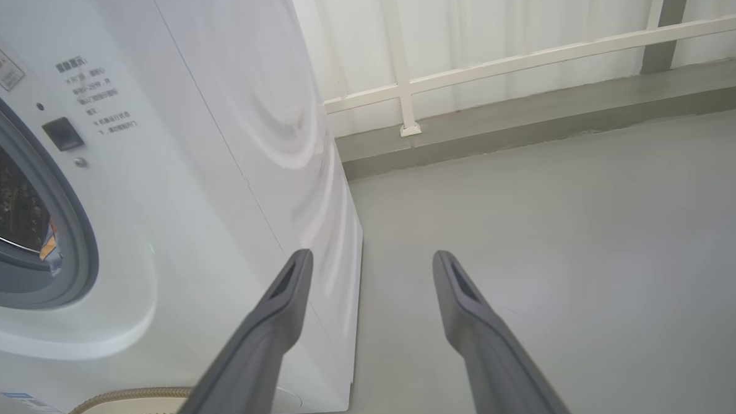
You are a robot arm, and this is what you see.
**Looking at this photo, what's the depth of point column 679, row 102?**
93.4 centimeters

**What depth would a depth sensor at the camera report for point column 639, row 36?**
98.7 centimeters

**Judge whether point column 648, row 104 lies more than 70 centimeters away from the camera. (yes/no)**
Yes

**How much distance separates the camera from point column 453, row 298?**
8.6 centimeters

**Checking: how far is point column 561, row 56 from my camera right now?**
103.5 centimeters

